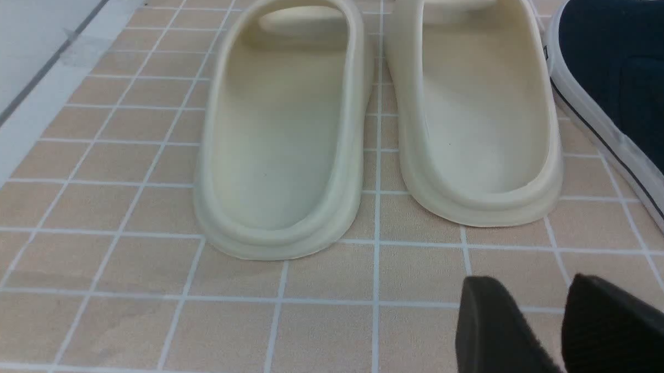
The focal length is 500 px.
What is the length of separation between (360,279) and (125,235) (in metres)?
0.14

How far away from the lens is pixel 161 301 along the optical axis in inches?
9.98

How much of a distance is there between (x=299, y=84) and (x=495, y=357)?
1.004 feet

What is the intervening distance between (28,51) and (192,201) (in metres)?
0.28

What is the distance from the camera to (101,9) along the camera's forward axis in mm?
516

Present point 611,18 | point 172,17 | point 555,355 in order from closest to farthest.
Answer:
point 555,355
point 611,18
point 172,17

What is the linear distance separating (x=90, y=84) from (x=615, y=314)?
0.41m

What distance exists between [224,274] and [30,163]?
0.17 meters

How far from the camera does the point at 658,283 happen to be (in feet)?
0.82

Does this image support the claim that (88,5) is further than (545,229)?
Yes

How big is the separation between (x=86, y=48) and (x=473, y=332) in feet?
1.52

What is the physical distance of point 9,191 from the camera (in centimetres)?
31.9

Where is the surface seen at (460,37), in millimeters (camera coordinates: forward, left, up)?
(404, -104, 121)

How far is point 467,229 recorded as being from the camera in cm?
27.9

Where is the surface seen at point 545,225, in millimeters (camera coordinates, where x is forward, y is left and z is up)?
(279, -121, -22)

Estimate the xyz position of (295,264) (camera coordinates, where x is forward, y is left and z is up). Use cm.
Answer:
(26.6, 1.9, -4.2)

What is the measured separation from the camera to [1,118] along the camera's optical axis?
1.247 feet

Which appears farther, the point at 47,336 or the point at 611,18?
the point at 611,18

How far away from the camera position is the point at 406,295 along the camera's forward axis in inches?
9.81

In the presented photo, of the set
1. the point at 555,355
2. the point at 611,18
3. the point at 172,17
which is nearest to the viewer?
the point at 555,355

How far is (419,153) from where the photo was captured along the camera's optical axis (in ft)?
0.94

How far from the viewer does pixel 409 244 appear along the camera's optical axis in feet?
0.90
